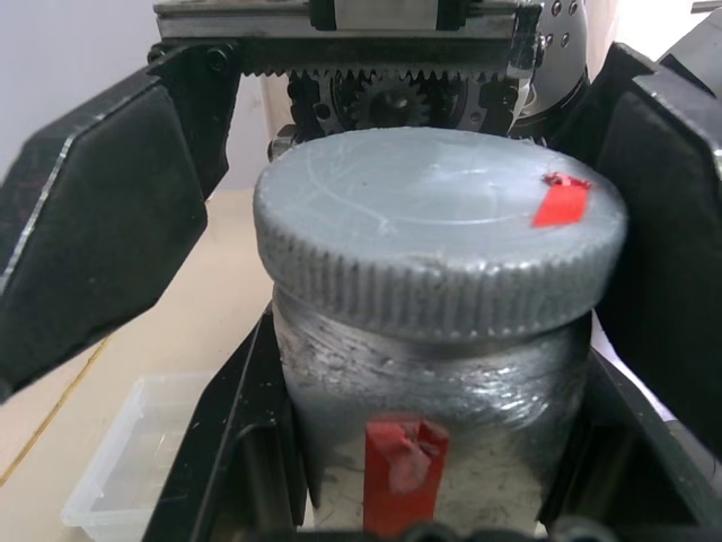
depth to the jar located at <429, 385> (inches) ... 2.1
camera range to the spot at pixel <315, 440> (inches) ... 2.5
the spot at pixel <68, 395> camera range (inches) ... 13.3
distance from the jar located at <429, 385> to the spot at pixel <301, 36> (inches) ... 2.8
